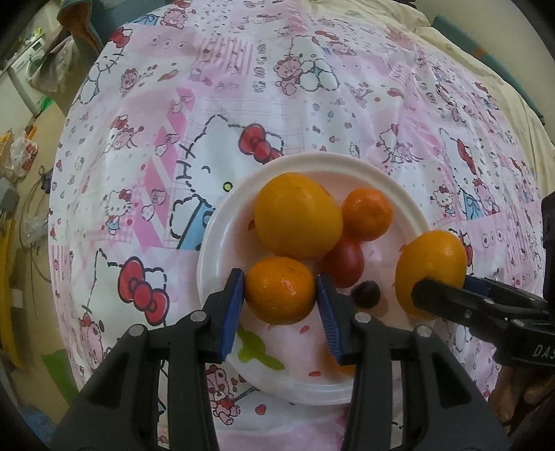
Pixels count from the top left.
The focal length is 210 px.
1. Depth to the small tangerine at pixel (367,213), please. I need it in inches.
5.9 inches
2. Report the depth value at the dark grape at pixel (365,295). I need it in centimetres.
14.8 centimetres
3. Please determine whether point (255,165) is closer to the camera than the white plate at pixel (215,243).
no
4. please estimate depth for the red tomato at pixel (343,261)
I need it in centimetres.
14.7 centimetres
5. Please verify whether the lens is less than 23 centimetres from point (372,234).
yes
